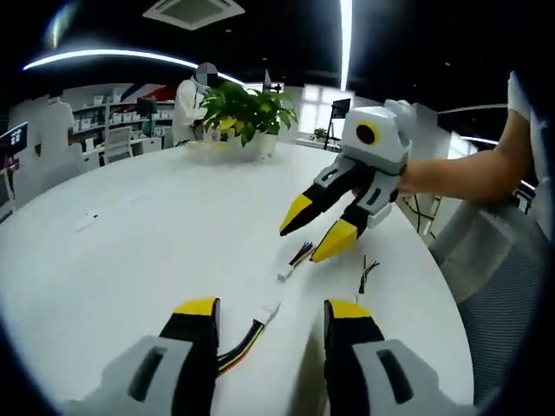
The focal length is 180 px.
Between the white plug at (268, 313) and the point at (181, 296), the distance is 8.0 cm.
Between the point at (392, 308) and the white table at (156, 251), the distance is 27.5 cm.
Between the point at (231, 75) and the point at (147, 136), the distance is 337.2 cm.
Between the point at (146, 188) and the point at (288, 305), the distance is 40.6 cm.
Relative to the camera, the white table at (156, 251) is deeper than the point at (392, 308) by 4.0 cm.
